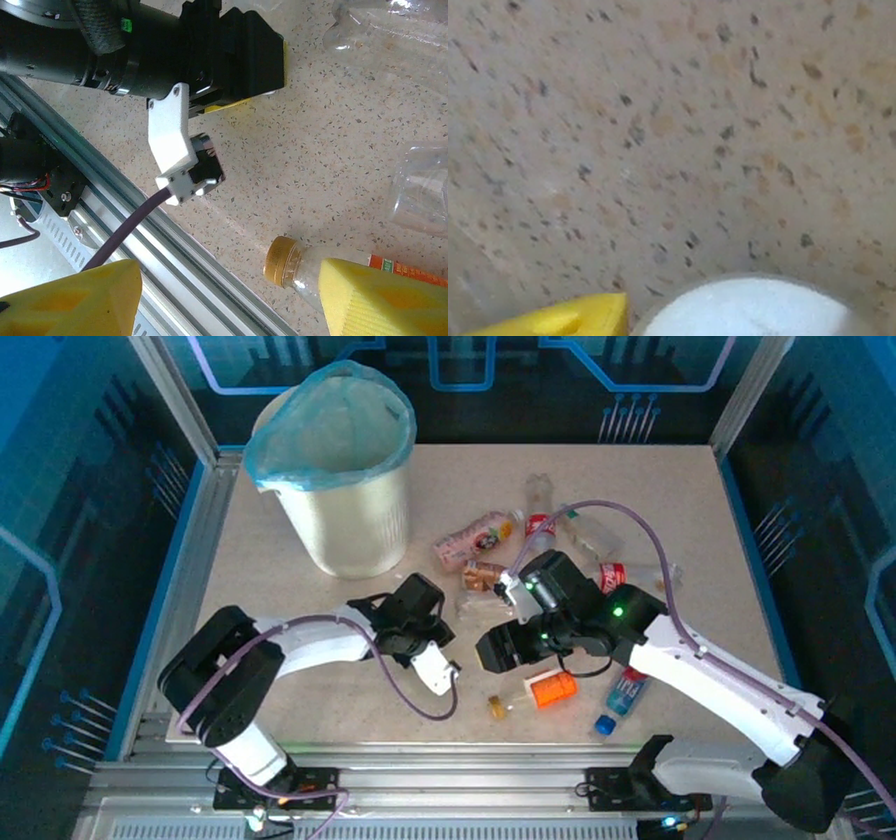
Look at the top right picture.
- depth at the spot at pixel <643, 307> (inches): 5.2
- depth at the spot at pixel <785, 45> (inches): 3.3
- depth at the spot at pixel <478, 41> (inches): 4.7
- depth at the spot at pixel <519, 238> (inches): 5.7
